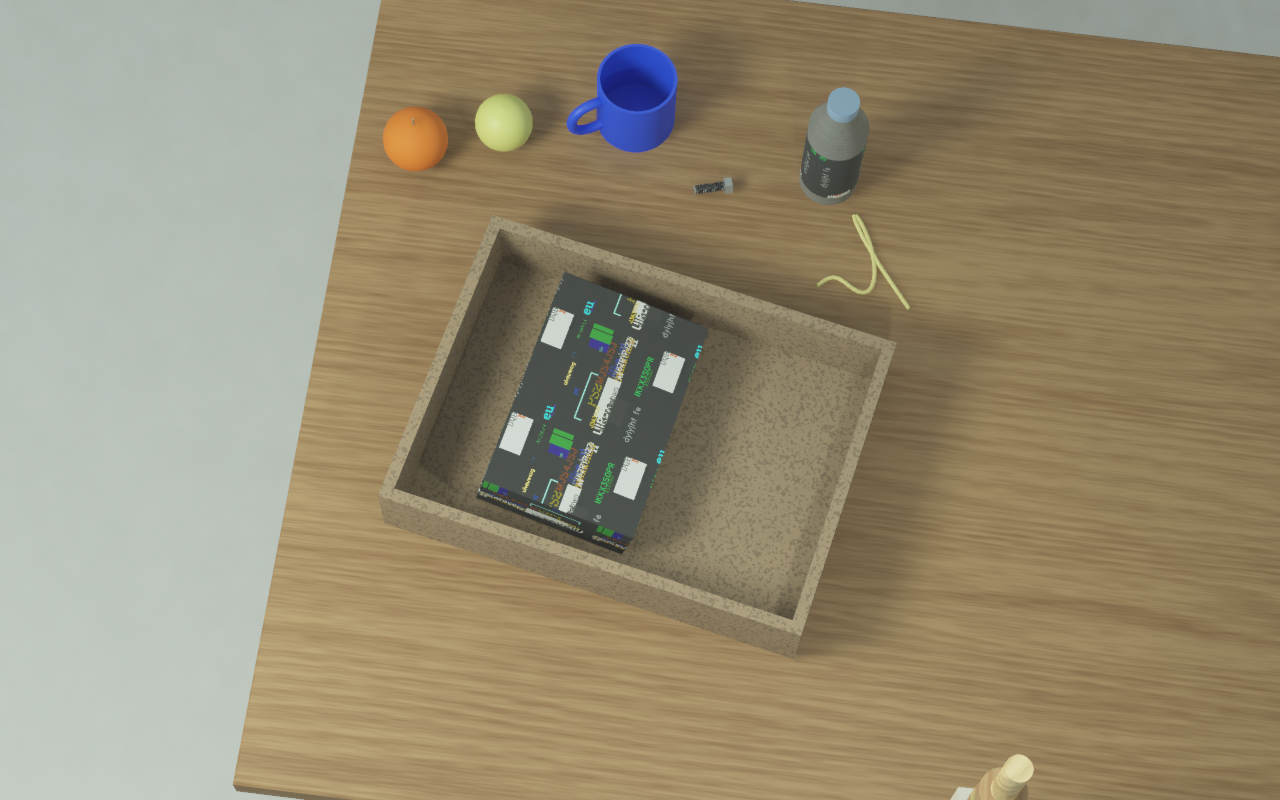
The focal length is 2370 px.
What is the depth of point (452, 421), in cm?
224.3
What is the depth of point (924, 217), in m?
2.34
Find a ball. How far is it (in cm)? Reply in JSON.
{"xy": [503, 122], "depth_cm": 231.0}
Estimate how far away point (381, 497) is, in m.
2.14
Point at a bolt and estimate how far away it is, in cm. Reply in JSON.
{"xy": [715, 187], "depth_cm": 233.6}
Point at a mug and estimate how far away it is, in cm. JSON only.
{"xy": [632, 99], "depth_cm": 237.9}
